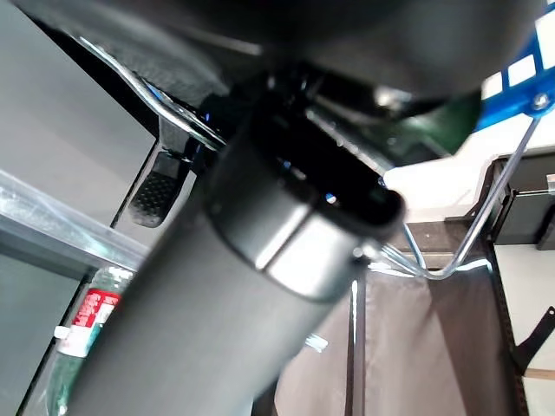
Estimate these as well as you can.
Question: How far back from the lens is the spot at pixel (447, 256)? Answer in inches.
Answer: 42.3

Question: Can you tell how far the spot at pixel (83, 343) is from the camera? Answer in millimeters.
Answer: 348

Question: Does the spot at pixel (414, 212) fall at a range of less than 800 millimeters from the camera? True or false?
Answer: false

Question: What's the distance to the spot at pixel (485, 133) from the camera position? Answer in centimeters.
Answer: 70.6

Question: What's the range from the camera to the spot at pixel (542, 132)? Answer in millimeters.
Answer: 664

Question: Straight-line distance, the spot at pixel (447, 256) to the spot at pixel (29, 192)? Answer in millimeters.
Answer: 1258

